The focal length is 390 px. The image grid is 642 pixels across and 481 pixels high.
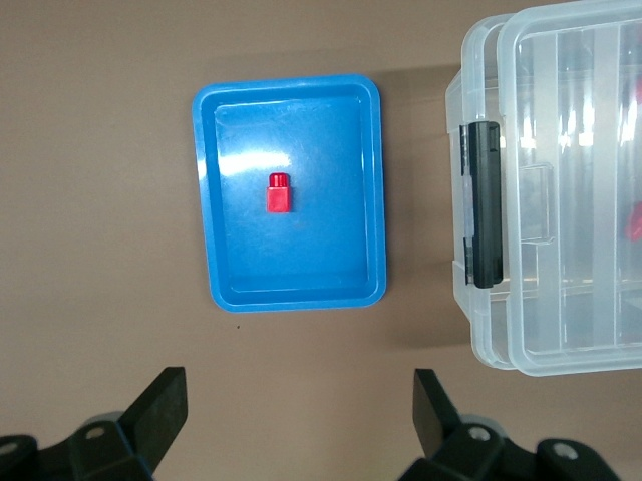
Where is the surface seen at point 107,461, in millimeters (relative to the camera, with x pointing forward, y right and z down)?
(93, -52, 53)

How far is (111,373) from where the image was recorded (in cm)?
63.8

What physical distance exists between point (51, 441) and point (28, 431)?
0.136ft

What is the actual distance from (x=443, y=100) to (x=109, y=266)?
0.57 metres

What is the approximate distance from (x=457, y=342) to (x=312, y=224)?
0.979 feet

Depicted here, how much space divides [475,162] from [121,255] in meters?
0.53

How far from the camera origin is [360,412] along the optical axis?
25.27 inches

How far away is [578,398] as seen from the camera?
2.077ft

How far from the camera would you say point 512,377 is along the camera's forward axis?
24.74 inches

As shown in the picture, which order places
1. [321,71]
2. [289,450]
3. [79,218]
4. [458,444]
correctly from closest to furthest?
[458,444]
[321,71]
[79,218]
[289,450]

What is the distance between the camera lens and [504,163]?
418 millimetres

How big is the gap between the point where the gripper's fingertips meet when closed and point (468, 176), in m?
0.33

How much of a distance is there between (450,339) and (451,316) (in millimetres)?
39

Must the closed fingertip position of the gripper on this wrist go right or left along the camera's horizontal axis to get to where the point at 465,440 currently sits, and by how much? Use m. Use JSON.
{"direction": "right", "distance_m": 0.048}

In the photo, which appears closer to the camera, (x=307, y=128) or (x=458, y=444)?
(x=458, y=444)

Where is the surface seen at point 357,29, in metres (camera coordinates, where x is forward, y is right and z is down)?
(0.547, 0.047, -0.305)

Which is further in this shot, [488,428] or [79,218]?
[79,218]

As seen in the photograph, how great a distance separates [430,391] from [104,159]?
23.97 inches

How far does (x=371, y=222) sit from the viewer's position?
1.884ft

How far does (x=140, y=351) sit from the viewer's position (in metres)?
0.63

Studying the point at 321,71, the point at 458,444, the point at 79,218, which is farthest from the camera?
the point at 79,218

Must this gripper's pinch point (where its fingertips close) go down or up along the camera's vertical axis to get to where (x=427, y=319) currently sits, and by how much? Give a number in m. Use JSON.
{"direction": "down", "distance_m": 0.056}

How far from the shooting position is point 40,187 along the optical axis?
23.22 inches

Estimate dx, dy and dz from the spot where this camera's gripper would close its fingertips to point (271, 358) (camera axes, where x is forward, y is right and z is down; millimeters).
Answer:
(465, -75, 122)

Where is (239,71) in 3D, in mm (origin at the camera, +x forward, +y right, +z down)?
(559, -123, -250)

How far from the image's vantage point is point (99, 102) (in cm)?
56.8
